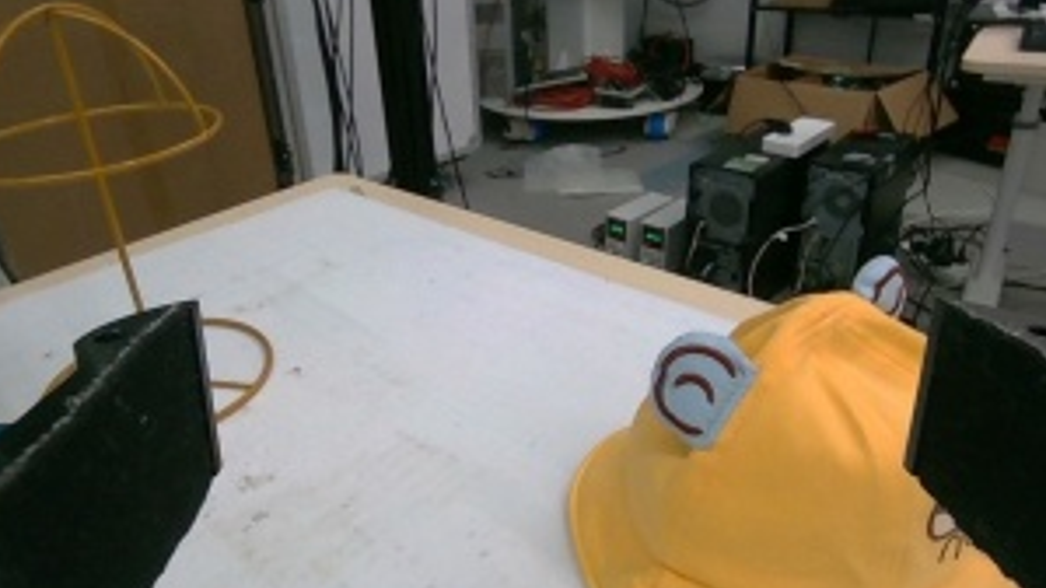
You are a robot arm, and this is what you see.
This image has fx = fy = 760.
Prompt: Measure the width of the small light blue ear-like nub located at (704,369) from the image. Reply in plain English.
Response: A grasp on the small light blue ear-like nub located at (704,369) requires a jaw opening of about 1.3 inches.

Prompt: So how far away from us is the small light blue ear-like nub located at (704,369) in this picture? Reply in plain English.
Response: The small light blue ear-like nub located at (704,369) sits 11.9 inches from the camera.

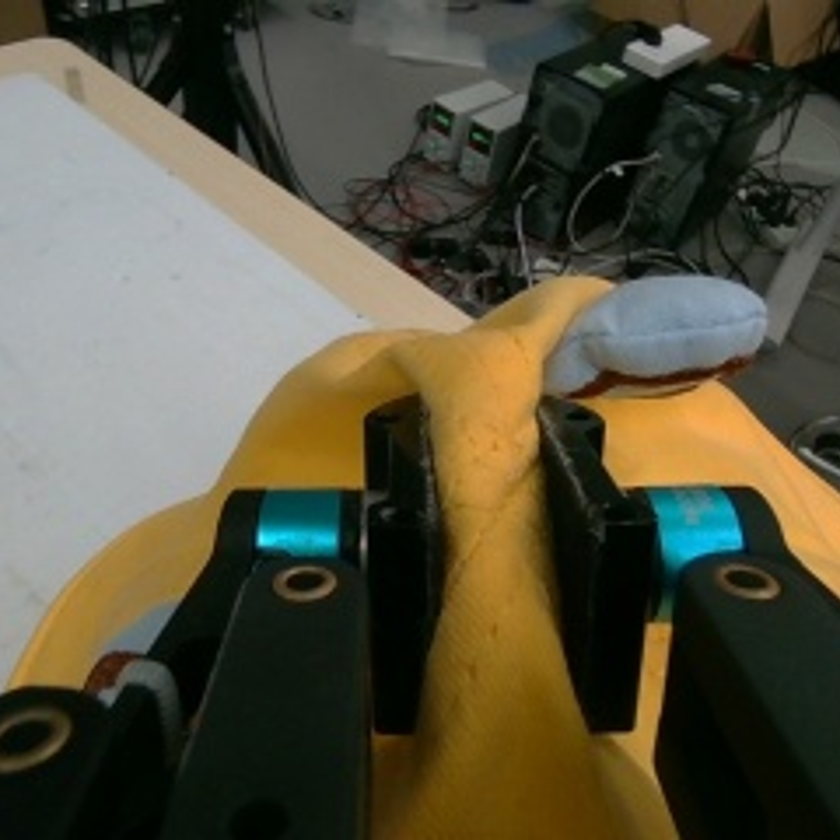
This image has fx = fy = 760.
Prompt: Measure the width of the small pale blue ear from the image. Reply in plain English.
Response: A grasp on the small pale blue ear requires a jaw opening of about 0.7 inches.

Prompt: So how far away from us is the cloth located at (505,771) in this picture? Reply in plain English.
Response: The cloth located at (505,771) sits 3.0 inches from the camera.

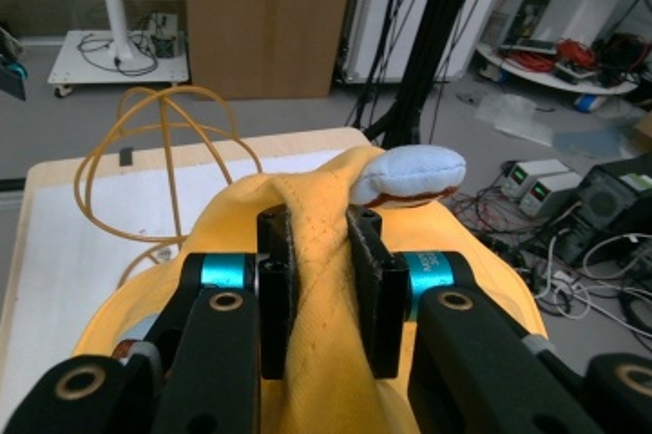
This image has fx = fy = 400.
Prompt: So how far away from us is the small pale blue ear in this picture? Reply in plain English.
Response: The small pale blue ear sits 4.7 inches from the camera.

